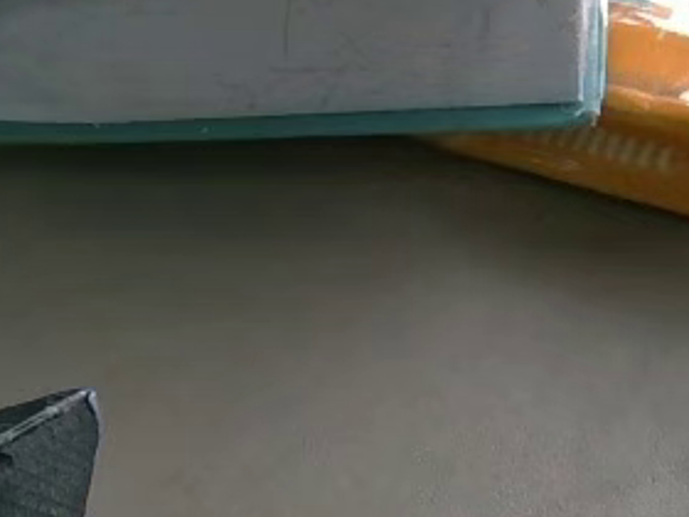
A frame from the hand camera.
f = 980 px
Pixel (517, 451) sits 14 centimeters from the camera.
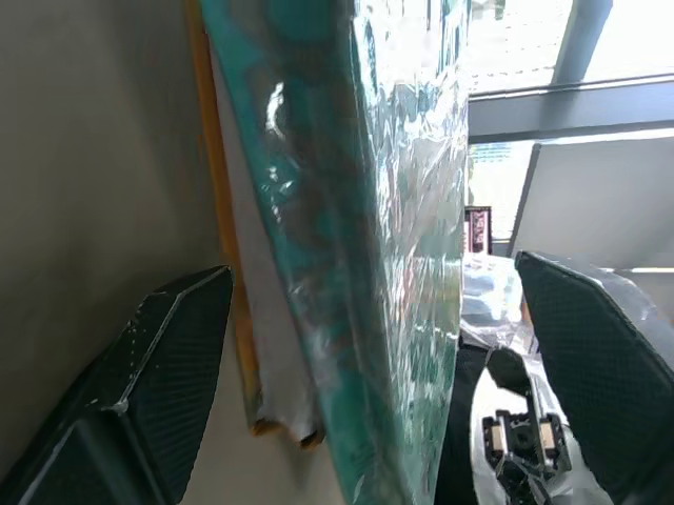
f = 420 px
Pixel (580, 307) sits 8 centimeters from the camera.
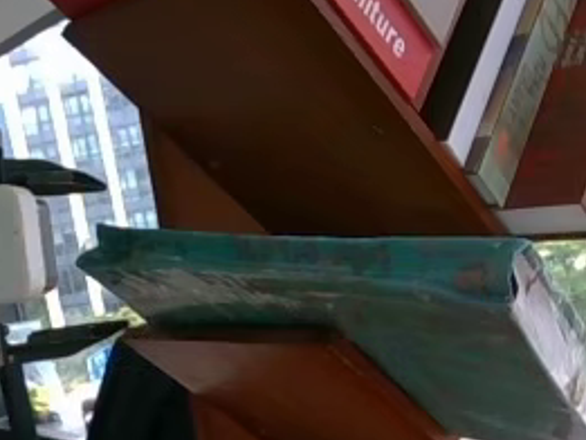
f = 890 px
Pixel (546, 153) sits 41 centimeters from the camera.
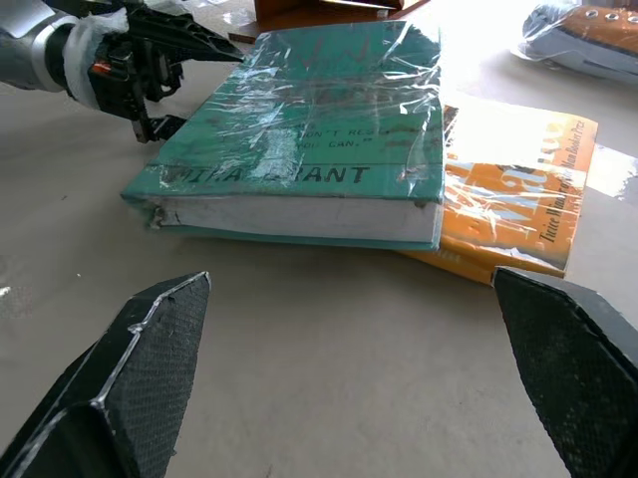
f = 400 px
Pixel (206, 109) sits 26 centimeters from the camera.
